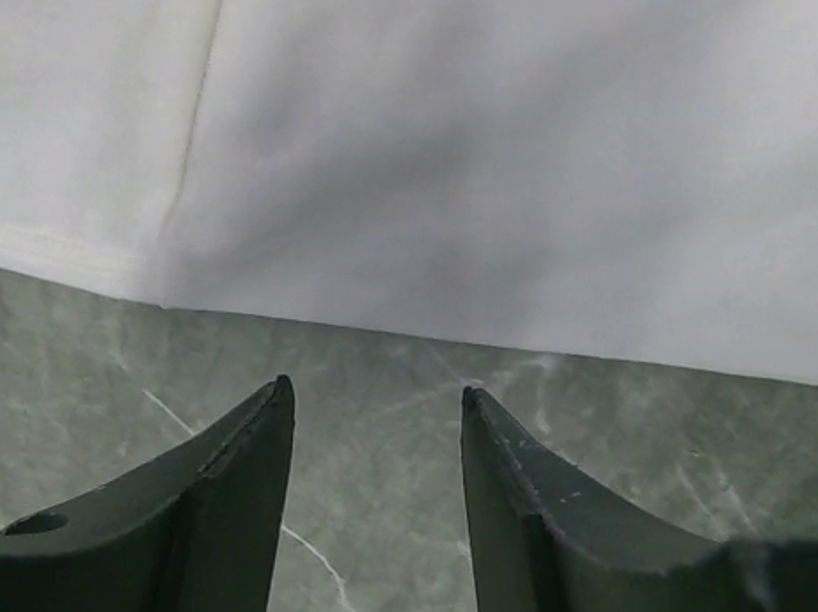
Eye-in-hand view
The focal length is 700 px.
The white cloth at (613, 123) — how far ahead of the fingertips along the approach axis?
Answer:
4.7 cm
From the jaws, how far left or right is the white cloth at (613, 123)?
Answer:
right 5.0 cm
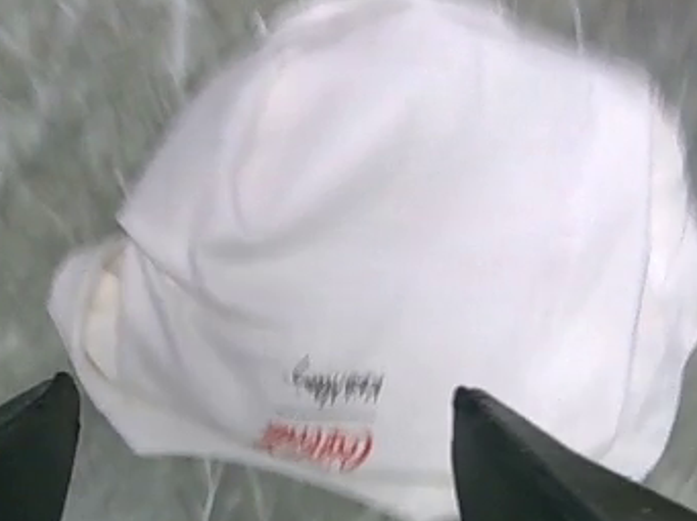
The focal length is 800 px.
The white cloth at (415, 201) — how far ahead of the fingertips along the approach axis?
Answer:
20.4 cm
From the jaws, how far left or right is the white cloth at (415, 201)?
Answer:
right 6.2 cm
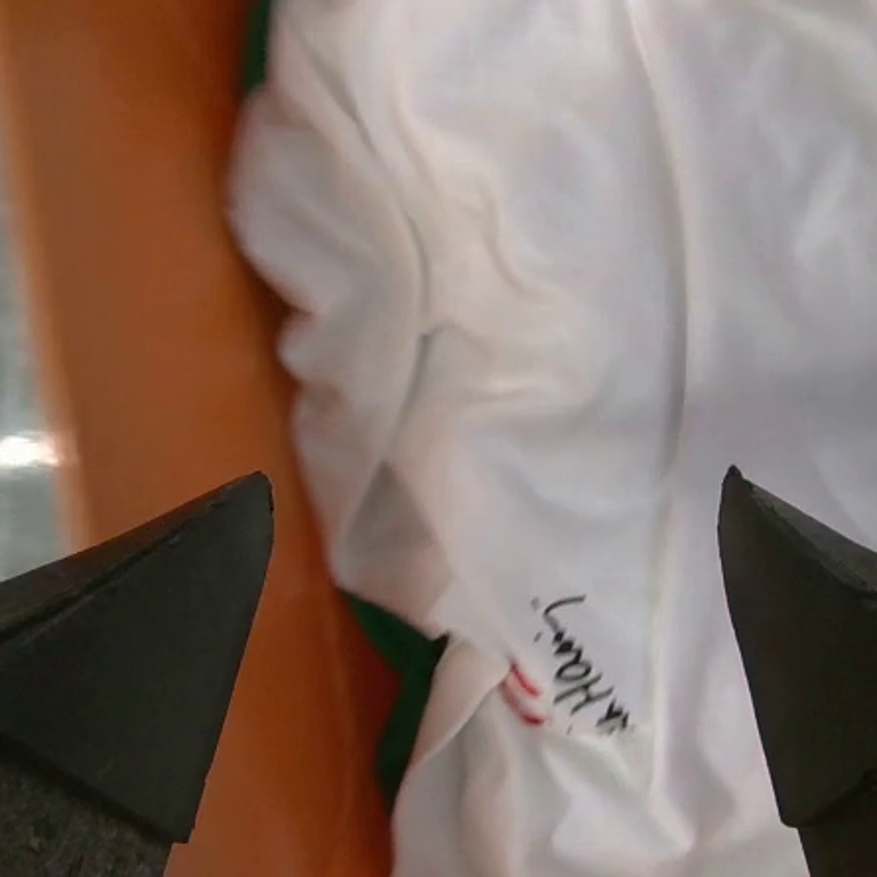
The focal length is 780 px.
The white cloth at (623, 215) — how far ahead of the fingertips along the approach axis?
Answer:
8.6 cm
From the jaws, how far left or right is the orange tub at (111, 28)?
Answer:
left 9.0 cm
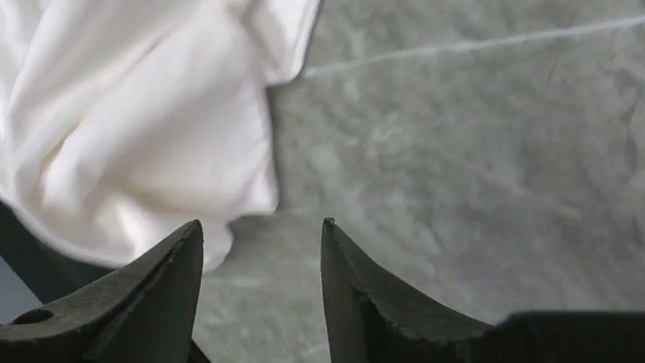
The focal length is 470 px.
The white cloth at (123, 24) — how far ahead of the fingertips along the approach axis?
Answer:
10.2 cm
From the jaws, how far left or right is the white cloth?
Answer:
left 6.4 cm
